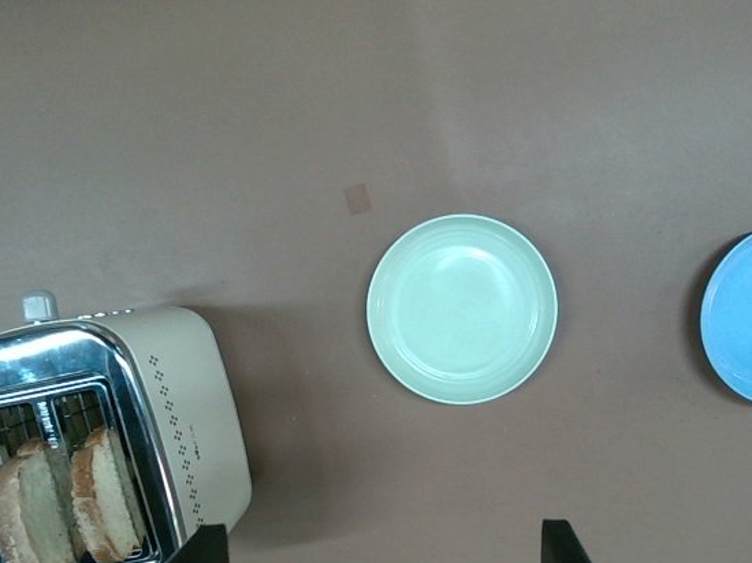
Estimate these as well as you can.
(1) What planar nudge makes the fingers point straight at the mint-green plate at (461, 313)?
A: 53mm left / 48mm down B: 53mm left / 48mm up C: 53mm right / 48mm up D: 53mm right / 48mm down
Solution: C: 53mm right / 48mm up
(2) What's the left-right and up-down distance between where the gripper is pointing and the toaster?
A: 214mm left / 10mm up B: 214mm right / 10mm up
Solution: A: 214mm left / 10mm up
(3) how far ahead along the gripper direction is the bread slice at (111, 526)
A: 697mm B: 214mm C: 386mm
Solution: B: 214mm
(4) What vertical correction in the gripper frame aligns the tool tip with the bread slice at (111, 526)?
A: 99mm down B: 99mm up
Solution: A: 99mm down
